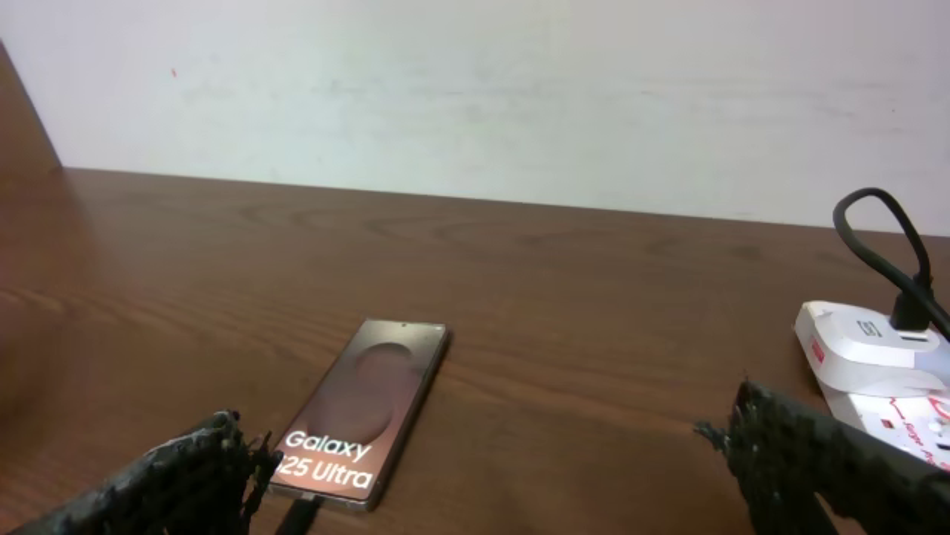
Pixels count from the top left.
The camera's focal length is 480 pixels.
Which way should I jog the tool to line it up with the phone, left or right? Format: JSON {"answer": "left"}
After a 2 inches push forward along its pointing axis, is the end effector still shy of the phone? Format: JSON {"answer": true}
